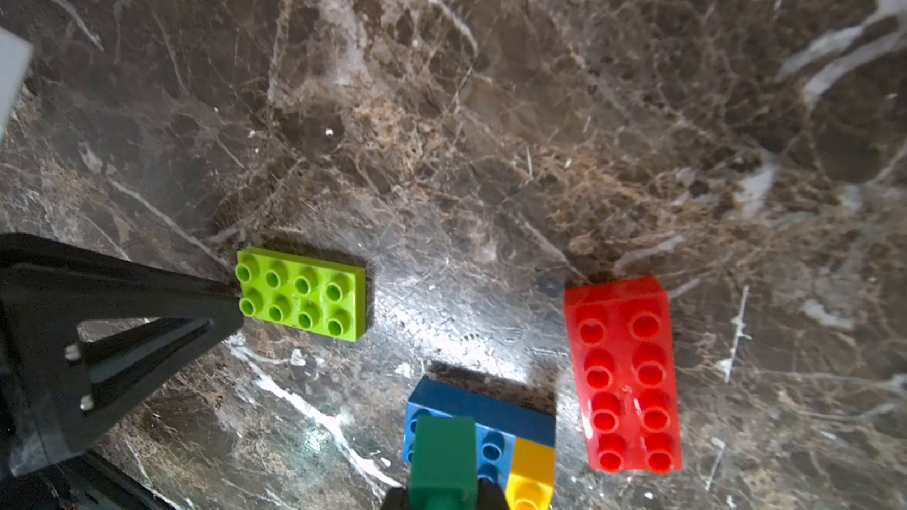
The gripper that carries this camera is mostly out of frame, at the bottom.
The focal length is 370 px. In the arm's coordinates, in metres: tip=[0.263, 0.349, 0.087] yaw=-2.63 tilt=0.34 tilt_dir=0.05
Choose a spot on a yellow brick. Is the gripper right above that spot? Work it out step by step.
Yellow brick: pixel (530, 482)
Going straight down, the gripper lands at: (446, 505)
Gap right in the image: about 0.020 m
Gap up in the image: about -0.022 m, ignoring height (the point only appears above the landing spot because of the viewpoint)
Image right, in the arm's axes = (cos(yaw), sin(yaw)) = (cos(-2.63), sin(-2.63)) = (-0.872, -0.490)
Image up, in the arm's axes = (-sin(yaw), cos(yaw)) = (0.490, -0.872)
Move = gap right * image right + gap up * image up = 0.020 * (-0.872, -0.490) + (-0.022) * (0.490, -0.872) = (-0.028, 0.009) m
New position = tip + move = (0.263, 0.349) + (-0.028, 0.009) = (0.235, 0.358) m
Distance to move = sqrt((-0.028)^2 + 0.009^2) = 0.029 m
Lined up (within 0.02 m)? 0.029 >= 0.02, so no
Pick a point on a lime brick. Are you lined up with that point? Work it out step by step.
Lime brick: pixel (306, 294)
Going straight down, the gripper lands at: (446, 505)
Gap right in the image: about -0.085 m
Gap up in the image: about 0.026 m
Image right, in the arm's axes = (cos(yaw), sin(yaw)) = (cos(-2.63), sin(-2.63)) = (-0.872, -0.490)
Image up, in the arm's axes = (-sin(yaw), cos(yaw)) = (0.490, -0.872)
Move = gap right * image right + gap up * image up = -0.085 * (-0.872, -0.490) + 0.026 * (0.490, -0.872) = (0.087, 0.019) m
New position = tip + move = (0.263, 0.349) + (0.087, 0.019) = (0.350, 0.368) m
Distance to move = sqrt(0.087^2 + 0.019^2) = 0.089 m
Lined up (within 0.02 m)? 0.089 >= 0.02, so no
